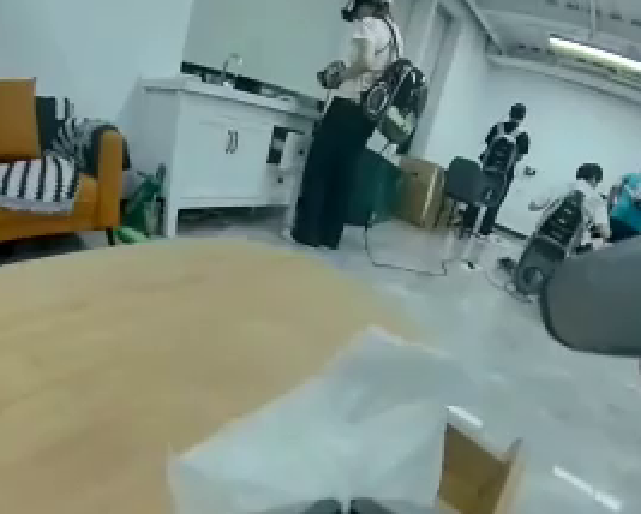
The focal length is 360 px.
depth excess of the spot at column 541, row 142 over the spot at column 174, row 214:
2.60 m.
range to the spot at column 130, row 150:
1.87 m.
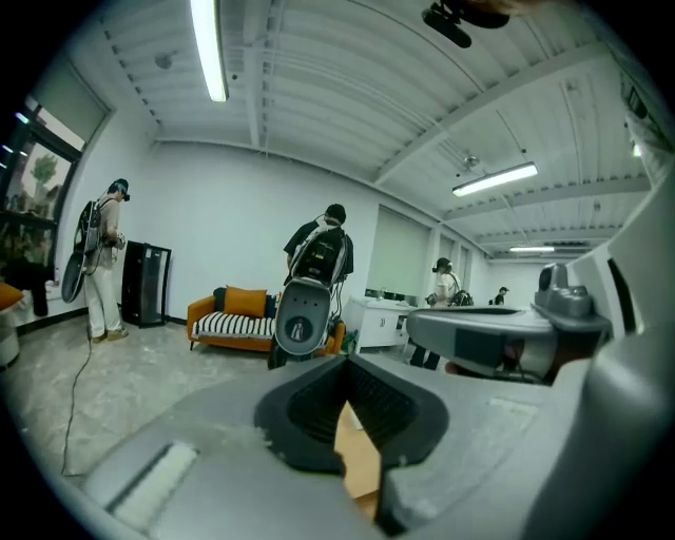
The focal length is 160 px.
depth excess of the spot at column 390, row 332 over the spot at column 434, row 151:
0.66 m.
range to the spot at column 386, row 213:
2.72 m.
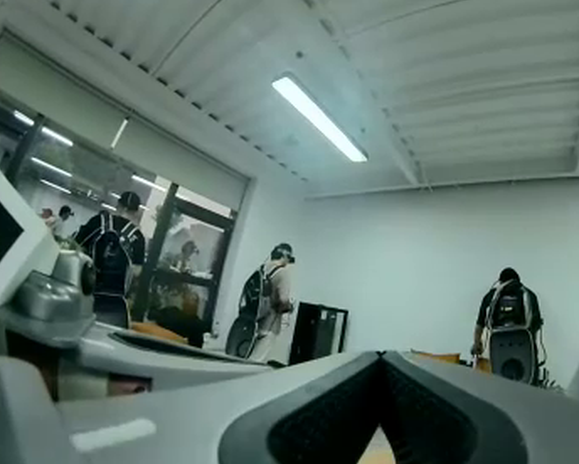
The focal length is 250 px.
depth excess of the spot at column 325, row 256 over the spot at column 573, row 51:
2.84 m.
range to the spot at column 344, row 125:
2.38 m.
